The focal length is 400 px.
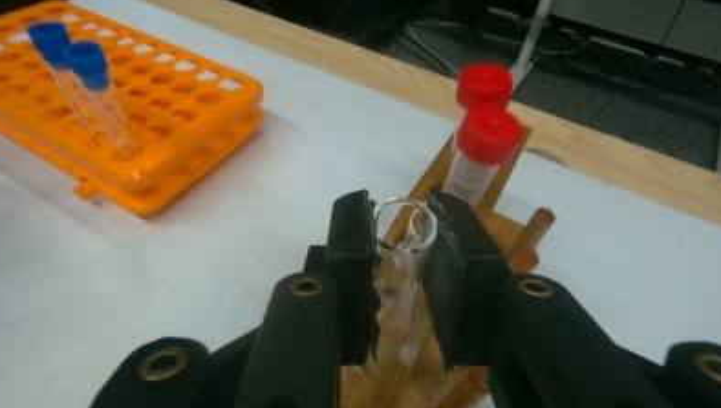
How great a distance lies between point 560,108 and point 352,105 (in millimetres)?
1360

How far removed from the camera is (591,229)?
280mm

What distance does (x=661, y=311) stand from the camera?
0.24 m

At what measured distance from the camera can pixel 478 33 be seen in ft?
4.95

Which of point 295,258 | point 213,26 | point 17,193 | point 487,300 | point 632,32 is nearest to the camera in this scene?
point 487,300

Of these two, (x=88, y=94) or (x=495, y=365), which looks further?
(x=88, y=94)

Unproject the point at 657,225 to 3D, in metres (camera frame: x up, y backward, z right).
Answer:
(-0.016, -0.287, 0.215)

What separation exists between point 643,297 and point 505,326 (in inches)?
9.31

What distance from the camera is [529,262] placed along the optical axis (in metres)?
0.17

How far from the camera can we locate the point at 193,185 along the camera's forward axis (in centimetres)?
28.5

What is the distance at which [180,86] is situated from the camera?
11.24 inches

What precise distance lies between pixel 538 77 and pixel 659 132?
469 mm

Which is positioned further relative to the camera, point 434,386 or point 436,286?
point 434,386

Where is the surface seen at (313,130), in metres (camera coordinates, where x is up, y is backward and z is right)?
(0.061, -0.333, -0.039)

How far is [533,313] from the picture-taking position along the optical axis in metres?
0.06

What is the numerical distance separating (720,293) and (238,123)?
341 mm

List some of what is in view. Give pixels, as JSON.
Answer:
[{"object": "uncapped glass tube", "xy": [405, 251]}]

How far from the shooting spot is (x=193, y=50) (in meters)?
0.41
